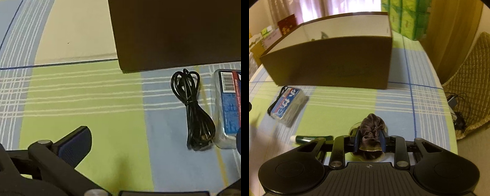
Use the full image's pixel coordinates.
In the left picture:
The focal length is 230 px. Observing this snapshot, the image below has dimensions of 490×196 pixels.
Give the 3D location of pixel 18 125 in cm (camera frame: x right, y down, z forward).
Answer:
(-12.4, 3.5, 26.0)

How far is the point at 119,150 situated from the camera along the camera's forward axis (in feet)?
0.766

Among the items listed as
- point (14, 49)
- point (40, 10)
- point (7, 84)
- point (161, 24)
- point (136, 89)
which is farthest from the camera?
point (40, 10)

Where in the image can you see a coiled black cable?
(194, 111)

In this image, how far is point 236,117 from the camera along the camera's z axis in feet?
0.666

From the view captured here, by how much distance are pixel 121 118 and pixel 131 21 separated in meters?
0.103

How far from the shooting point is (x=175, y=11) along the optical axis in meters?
0.197

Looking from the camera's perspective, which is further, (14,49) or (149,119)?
(14,49)

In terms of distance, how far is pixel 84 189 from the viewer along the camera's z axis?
7.0cm

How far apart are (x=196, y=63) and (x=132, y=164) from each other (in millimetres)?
143

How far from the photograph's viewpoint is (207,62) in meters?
0.269

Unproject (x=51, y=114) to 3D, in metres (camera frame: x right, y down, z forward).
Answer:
(-0.081, 0.020, 0.263)

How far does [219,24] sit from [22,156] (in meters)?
0.210

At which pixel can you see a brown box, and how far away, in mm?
(228, 27), 213 mm

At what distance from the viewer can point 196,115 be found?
21.8 centimetres

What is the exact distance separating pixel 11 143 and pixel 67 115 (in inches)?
3.11

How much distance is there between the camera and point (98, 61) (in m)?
0.294

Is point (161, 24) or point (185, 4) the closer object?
point (185, 4)

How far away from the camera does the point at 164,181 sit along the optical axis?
211mm
